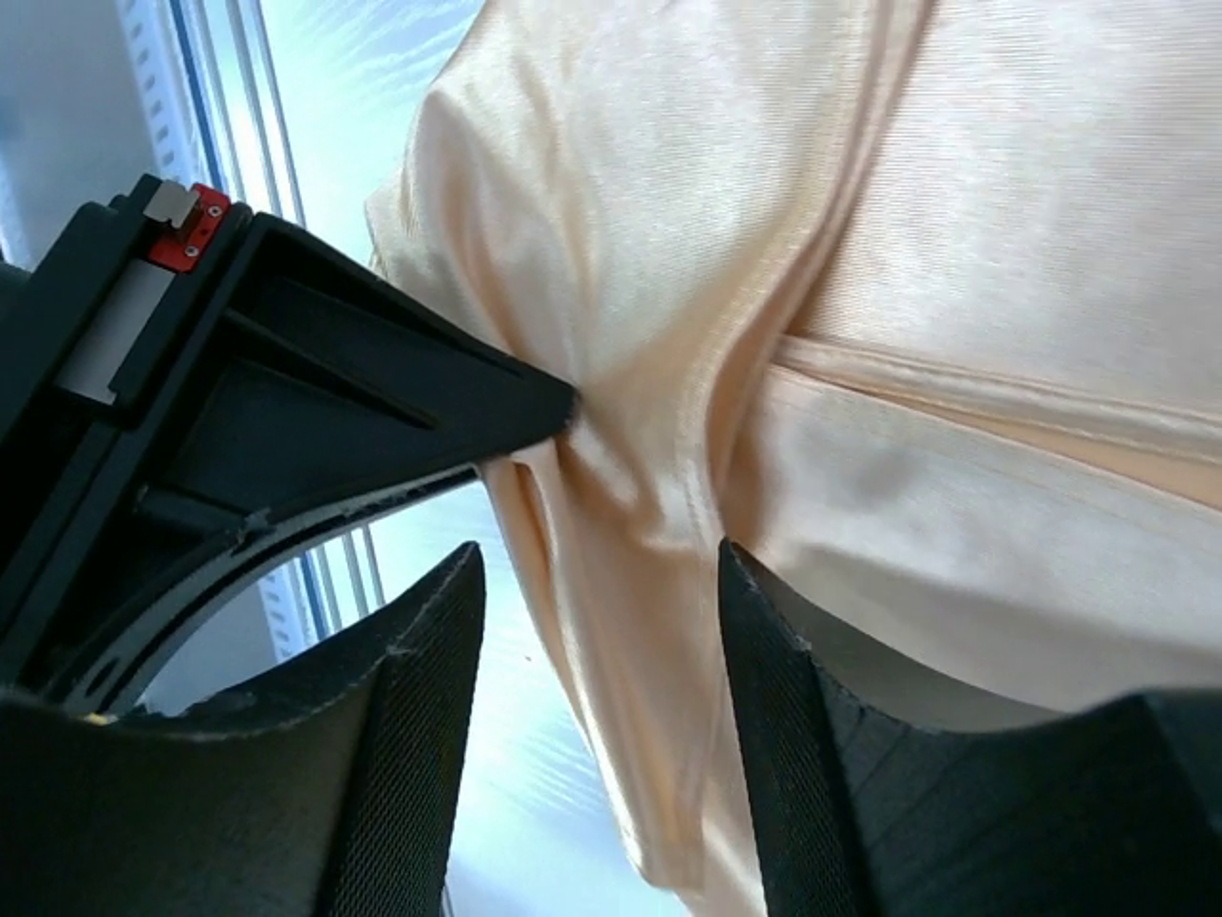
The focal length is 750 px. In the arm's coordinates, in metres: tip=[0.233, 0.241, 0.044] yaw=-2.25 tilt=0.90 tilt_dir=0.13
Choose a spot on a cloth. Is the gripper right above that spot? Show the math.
Cloth: pixel (867, 272)
Going straight down, the gripper lands at: (691, 520)
Error right in the image ≈ 0.035 m
Error up in the image ≈ 0.057 m
Image right, in the arm's axes = (cos(yaw), sin(yaw)) = (cos(-2.25), sin(-2.25)) = (-0.628, -0.778)
Image up, in the arm's axes = (-sin(yaw), cos(yaw)) = (0.778, -0.628)
Move = error right × image right + error up × image up = 0.035 × (-0.628, -0.778) + 0.057 × (0.778, -0.628) = (0.022, -0.063) m
Target = tip + move = (0.233, 0.241) + (0.022, -0.063) = (0.255, 0.178) m
Length of the move = √(0.022² + (-0.063)²) = 0.067 m
Lined up (within 0.02 m)? 0.067 ≥ 0.02, so no
